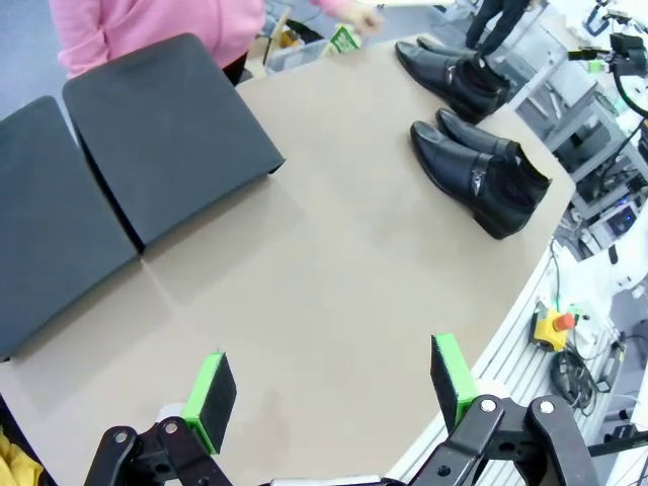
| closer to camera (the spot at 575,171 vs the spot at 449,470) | the spot at 449,470 |
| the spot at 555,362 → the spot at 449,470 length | 85.0 centimeters |
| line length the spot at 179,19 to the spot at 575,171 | 267.7 centimeters |
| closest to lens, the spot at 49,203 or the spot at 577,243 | the spot at 49,203 |
